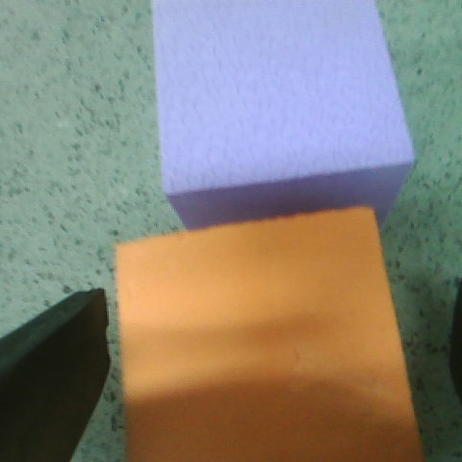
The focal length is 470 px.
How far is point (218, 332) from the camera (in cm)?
10.1
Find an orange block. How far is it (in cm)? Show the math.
Pixel: (262, 348)
Edges: (122, 351), (399, 334)
Size in pixels = sqrt((399 - 122)^2 + (351 - 334)^2) = 278 px
Physical size: about 5.8 cm
Depth = focal length * physical size / size in pixels = 470 * 5.8 / 278 = 9.8 cm
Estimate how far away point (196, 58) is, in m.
0.125
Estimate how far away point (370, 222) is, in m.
0.108
